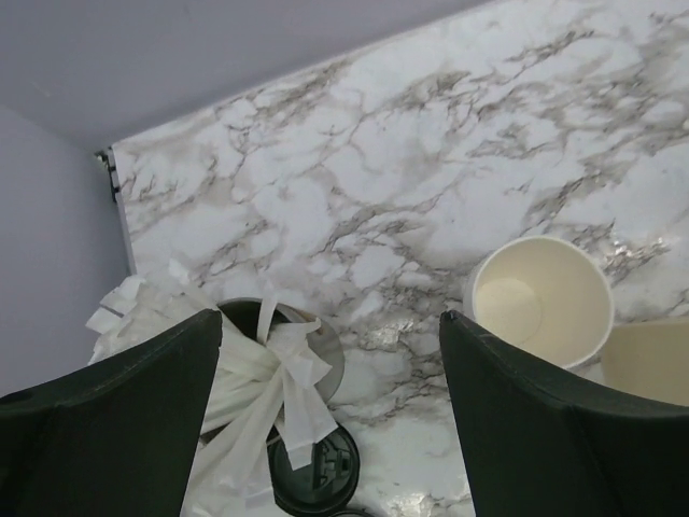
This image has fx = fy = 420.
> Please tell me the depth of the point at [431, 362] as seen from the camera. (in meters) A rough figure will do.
About 0.43 m.
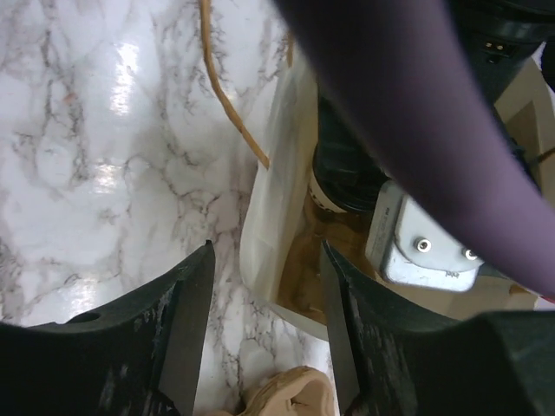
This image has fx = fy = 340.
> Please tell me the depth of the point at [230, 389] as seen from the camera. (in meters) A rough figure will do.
About 0.38 m.
